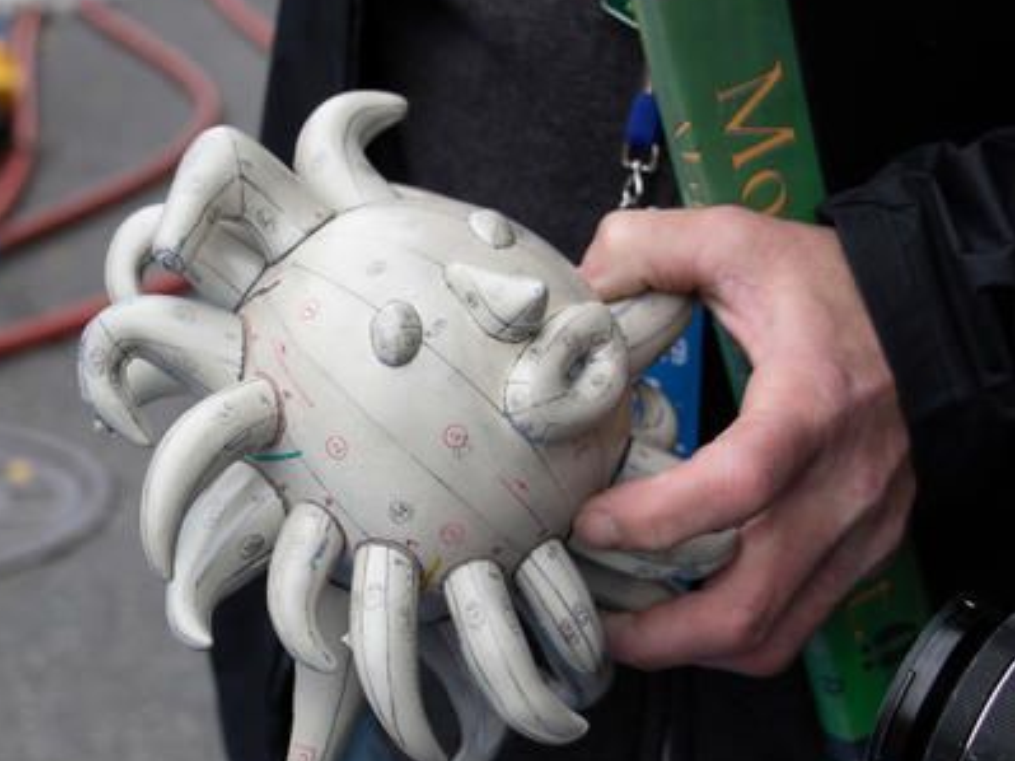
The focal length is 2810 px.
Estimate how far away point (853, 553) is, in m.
0.967
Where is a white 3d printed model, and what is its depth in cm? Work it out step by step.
Location: (385, 444)
Opposite edges: (217, 131), (545, 741)
Size in pixels = sqrt((545 - 217)^2 + (741 - 131)^2) = 693 px
True size: about 23.4 cm
Distance = focal length * true size / size in pixels = 2810 * 23.4 / 693 = 94.9 cm
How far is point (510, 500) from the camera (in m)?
0.947
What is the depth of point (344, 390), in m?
0.943
